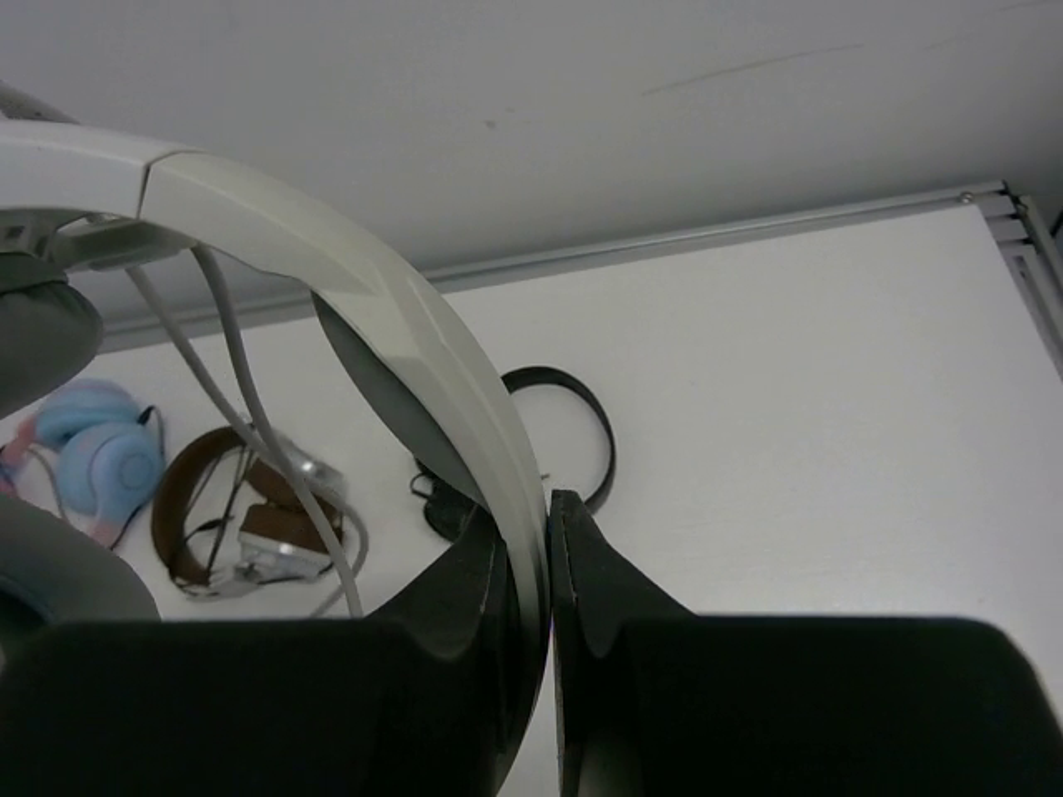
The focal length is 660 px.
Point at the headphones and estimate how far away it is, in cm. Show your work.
Pixel: (90, 422)
Endpoints: (60, 503), (122, 389)
Size in the image = sqrt((122 - 60)**2 + (503 - 389)**2) = 130 px
Actual size ~ 11.8 cm
Depth = focal length * actual size / size in the image = 660 * 11.8 / 130 = 59.9 cm
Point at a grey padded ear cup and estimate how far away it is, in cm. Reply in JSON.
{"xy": [50, 324], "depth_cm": 11.1}
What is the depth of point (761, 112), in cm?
56.4
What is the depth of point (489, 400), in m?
0.108
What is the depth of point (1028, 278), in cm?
57.0
